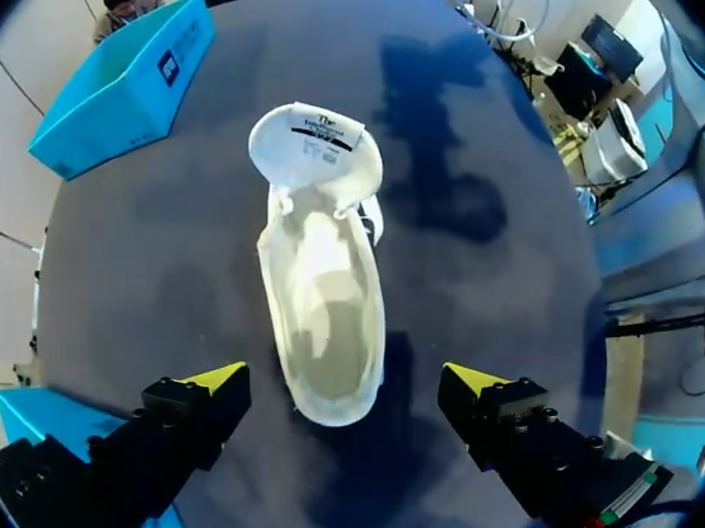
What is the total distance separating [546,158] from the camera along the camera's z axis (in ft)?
1.087

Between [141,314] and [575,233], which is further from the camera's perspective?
[575,233]

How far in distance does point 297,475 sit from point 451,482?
0.567 feet

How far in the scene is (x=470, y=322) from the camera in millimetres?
263

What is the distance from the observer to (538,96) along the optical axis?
4.295 ft

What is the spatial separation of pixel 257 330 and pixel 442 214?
23.5 centimetres

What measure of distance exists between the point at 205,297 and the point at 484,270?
1.006 feet

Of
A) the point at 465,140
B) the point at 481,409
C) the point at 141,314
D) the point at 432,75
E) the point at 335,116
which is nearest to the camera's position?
the point at 481,409

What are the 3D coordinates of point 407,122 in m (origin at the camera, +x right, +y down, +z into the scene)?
(0.076, -0.192, 0.326)

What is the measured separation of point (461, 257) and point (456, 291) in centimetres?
3.9

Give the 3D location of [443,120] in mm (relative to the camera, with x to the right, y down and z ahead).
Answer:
(131, -206, 332)

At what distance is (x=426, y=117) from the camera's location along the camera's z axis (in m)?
0.331

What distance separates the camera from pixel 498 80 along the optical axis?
14.83 inches

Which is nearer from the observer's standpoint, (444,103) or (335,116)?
(335,116)

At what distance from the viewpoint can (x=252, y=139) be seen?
118 mm

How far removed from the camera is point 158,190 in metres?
0.285

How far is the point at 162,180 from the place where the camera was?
29.0cm

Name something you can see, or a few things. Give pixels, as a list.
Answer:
- shoe (321, 274)
